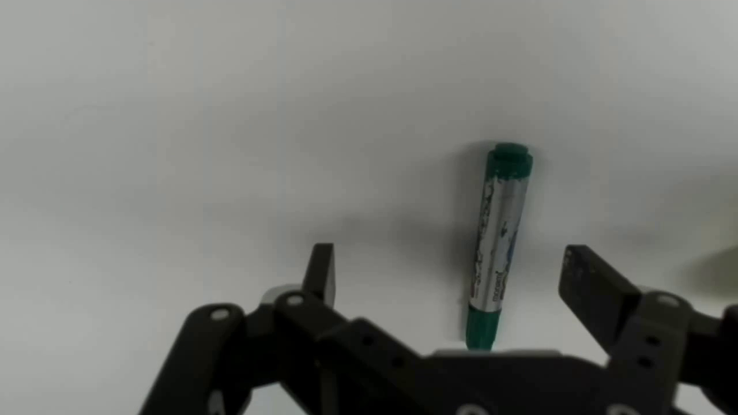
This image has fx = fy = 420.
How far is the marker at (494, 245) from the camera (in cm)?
20.4
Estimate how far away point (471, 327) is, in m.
0.231
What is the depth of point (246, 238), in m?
0.224
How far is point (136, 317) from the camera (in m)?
0.251
